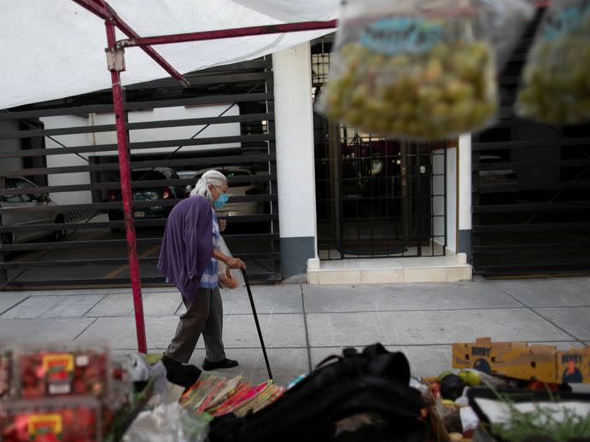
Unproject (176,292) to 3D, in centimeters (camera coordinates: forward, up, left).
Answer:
(706, -107, 178)

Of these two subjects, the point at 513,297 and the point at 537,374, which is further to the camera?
the point at 513,297

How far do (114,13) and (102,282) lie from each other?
5.34 metres

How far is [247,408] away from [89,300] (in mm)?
4702

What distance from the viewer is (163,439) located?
2.20 metres

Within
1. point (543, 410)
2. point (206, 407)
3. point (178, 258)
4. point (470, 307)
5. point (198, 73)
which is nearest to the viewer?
point (543, 410)

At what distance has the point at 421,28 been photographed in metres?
1.58

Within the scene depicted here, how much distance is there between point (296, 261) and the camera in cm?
731

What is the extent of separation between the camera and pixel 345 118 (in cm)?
173

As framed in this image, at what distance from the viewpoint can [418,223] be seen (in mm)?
7708

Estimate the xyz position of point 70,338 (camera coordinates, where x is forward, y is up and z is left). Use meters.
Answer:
(5.31, -1.33, 2.55)

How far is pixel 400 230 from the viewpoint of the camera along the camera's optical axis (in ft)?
27.9

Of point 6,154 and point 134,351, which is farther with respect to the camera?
point 6,154

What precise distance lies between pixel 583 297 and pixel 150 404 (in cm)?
590

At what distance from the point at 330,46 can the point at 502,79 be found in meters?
2.69

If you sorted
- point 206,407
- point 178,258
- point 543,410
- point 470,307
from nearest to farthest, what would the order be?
point 543,410
point 206,407
point 178,258
point 470,307

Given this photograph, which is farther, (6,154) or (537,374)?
(6,154)

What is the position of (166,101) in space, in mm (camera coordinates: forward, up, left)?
(6973, 1769, 1916)

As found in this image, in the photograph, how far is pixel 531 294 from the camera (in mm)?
6407

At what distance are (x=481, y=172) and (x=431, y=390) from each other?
530 centimetres

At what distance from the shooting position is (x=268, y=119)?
7.03 meters

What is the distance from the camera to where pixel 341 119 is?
1.80 m

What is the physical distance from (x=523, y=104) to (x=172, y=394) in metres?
2.44
